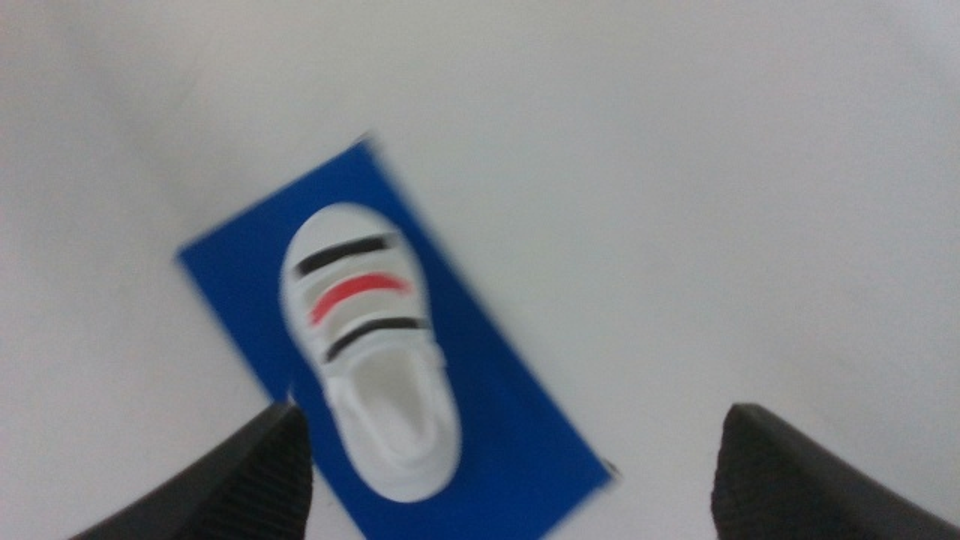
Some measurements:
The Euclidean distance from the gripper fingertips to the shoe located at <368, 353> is 0.134 metres.
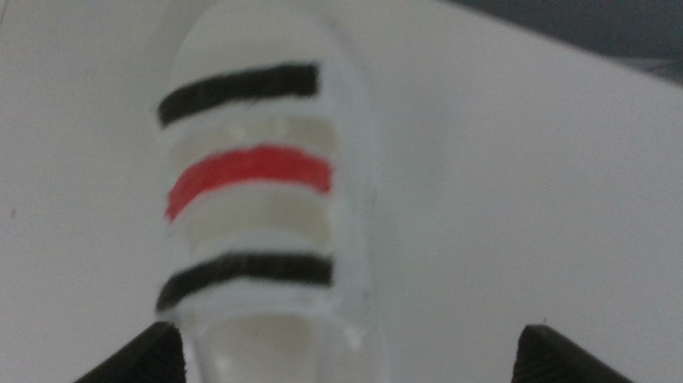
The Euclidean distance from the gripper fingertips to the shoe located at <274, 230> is 0.036 metres.
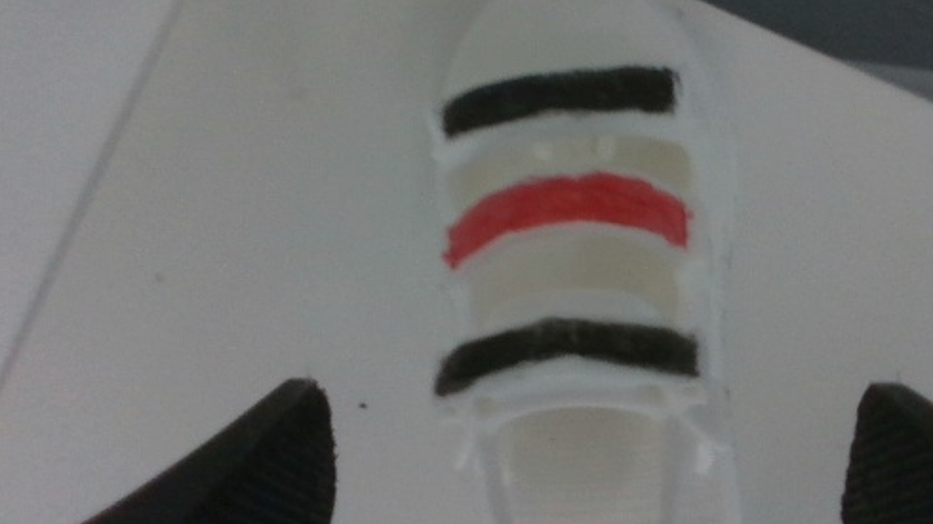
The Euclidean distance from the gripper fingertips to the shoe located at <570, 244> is 0.048 metres.
